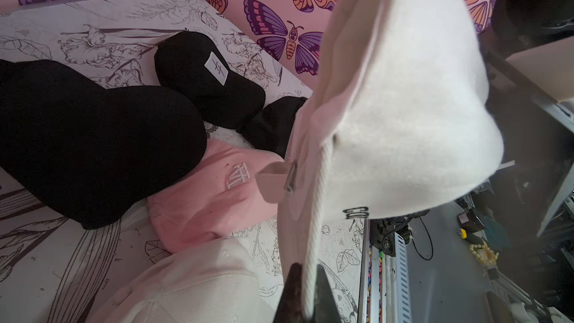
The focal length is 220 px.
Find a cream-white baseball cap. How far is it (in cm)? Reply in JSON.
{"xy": [396, 110], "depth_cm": 6.9}
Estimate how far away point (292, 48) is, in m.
0.704
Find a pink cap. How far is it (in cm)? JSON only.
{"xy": [213, 197], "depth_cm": 33.5}
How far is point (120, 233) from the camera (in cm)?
27.2
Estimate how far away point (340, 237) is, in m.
0.463
